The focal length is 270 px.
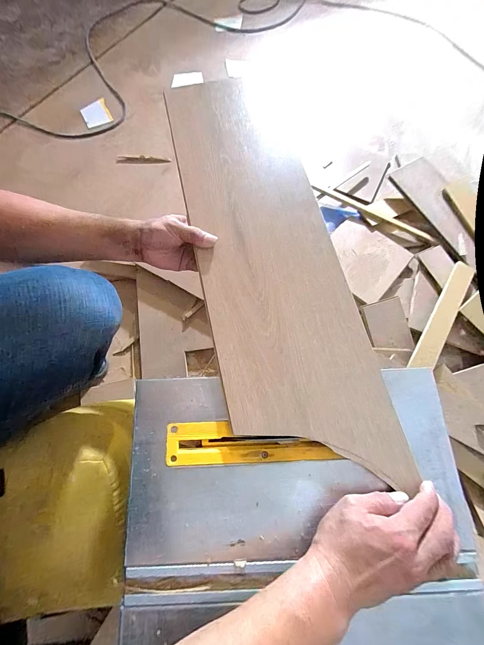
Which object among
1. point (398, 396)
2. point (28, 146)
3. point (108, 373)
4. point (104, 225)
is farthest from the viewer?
point (28, 146)

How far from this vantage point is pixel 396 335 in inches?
25.17

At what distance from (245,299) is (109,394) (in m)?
0.444

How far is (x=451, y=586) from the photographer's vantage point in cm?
29.4

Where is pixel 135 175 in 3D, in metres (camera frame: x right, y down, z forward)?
(-0.347, -0.479, 0.868)

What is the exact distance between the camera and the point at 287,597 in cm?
24.2

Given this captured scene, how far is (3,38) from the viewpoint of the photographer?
116.5 centimetres

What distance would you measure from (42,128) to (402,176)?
49.10 inches

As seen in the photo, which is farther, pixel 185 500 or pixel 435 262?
pixel 435 262

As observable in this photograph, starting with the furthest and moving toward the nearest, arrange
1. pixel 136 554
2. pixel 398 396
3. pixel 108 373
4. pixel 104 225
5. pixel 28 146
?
pixel 28 146
pixel 108 373
pixel 104 225
pixel 398 396
pixel 136 554

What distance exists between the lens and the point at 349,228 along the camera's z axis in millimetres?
764

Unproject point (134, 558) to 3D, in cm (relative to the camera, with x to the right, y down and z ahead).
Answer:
(-12.2, 26.6, 30.1)

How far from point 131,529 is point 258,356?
248 millimetres

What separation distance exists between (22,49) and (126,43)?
0.461 m

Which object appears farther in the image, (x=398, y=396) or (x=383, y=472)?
(x=398, y=396)

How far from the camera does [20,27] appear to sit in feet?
3.740

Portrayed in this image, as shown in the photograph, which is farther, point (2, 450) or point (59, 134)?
point (59, 134)

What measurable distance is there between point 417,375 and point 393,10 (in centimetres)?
186.0

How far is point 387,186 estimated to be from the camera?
31.64 inches

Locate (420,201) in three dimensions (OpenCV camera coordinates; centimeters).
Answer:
(51.5, -35.0, 77.0)

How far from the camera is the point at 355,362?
1.150 ft

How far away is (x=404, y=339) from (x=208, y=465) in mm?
551

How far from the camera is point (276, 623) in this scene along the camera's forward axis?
226 mm
